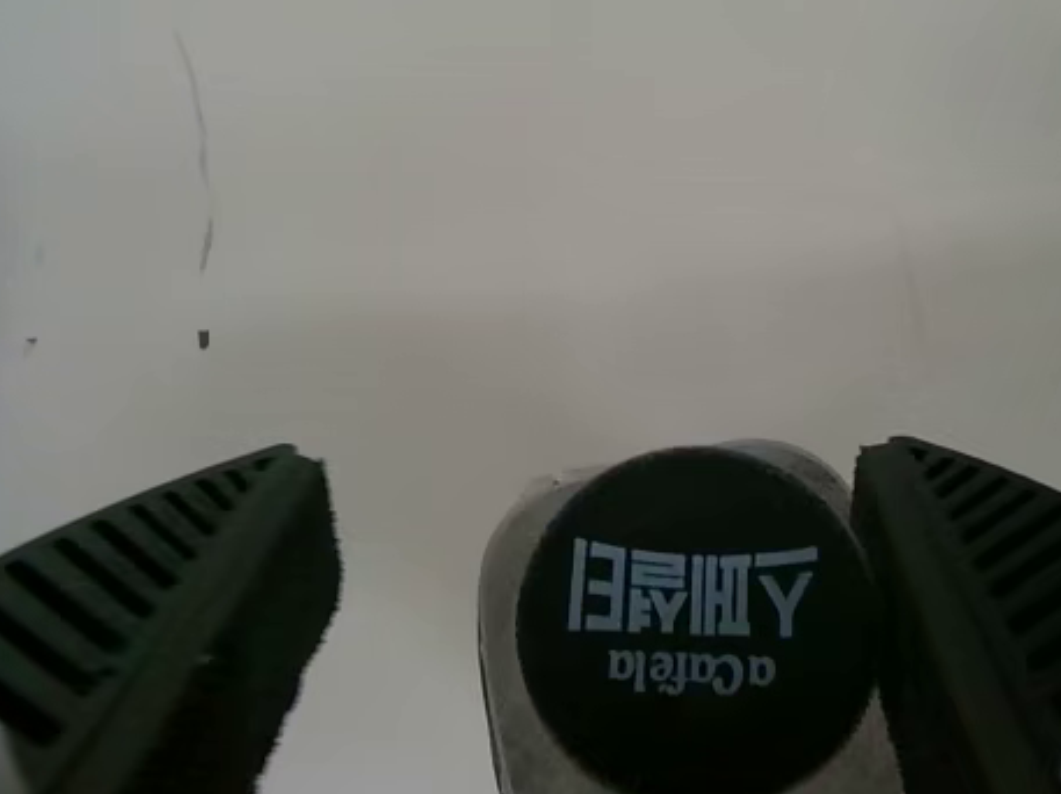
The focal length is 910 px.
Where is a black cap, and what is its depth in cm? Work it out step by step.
Location: (697, 607)
Edges: (615, 466), (777, 790)
Size in pixels = √((777 - 615)² + (790 - 466)²) = 362 px
Physical size ≈ 3.7 cm
Distance = focal length · physical size / size in pixels = 910 · 3.7 / 362 = 9.3 cm
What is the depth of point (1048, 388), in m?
0.275
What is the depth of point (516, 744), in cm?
12.2
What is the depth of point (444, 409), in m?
0.281
